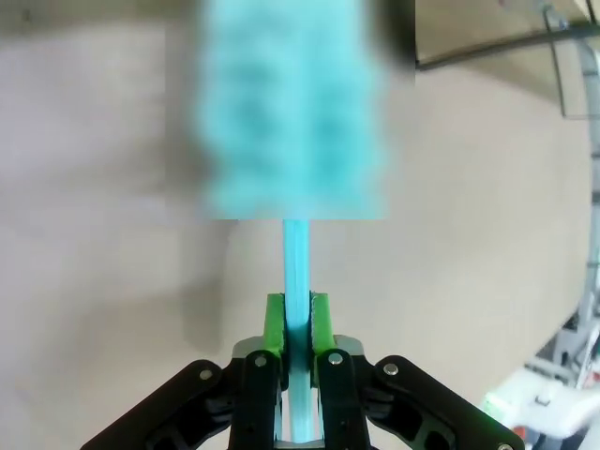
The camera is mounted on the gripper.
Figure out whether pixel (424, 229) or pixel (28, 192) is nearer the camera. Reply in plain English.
Going with pixel (28, 192).
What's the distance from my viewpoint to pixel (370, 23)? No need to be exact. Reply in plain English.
211mm from the camera.
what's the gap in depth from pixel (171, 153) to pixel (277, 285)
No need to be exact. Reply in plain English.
Depth difference is 40mm.
